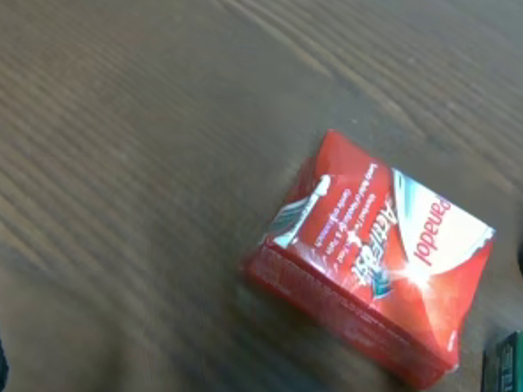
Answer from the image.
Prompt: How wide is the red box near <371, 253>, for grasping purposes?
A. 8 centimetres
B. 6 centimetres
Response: A.

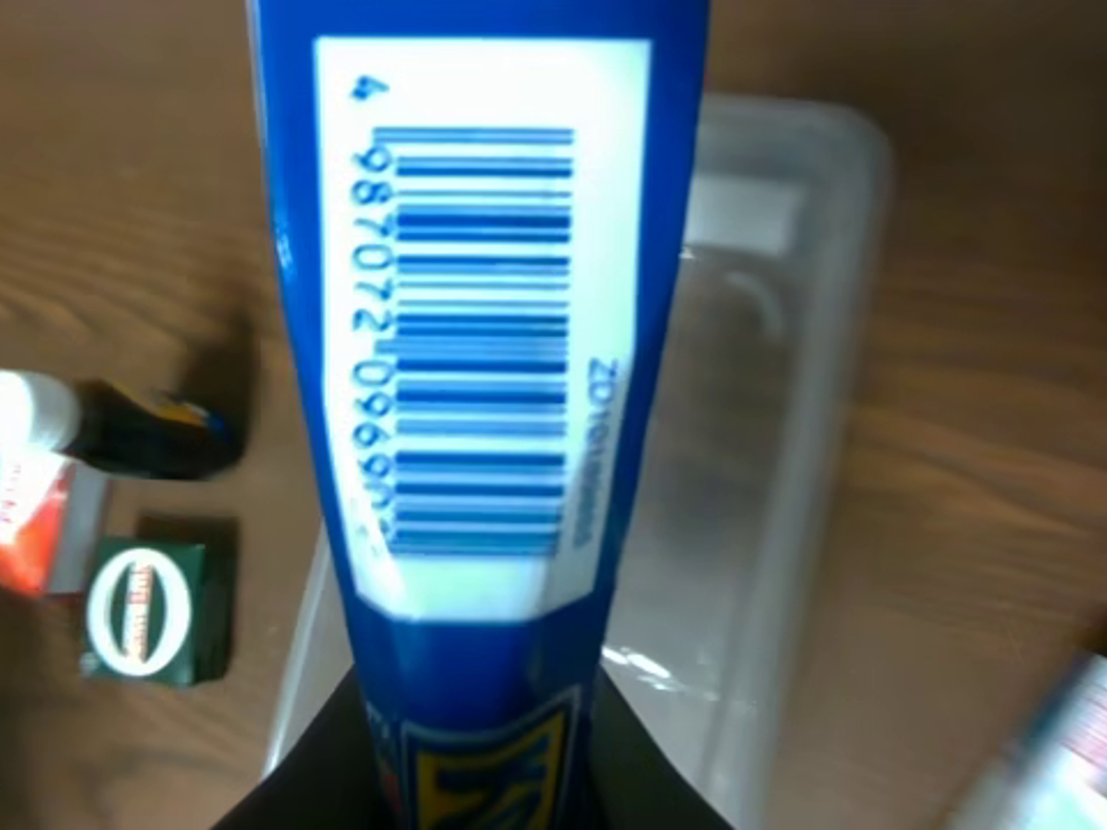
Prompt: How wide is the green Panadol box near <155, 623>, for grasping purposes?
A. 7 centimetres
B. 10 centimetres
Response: A.

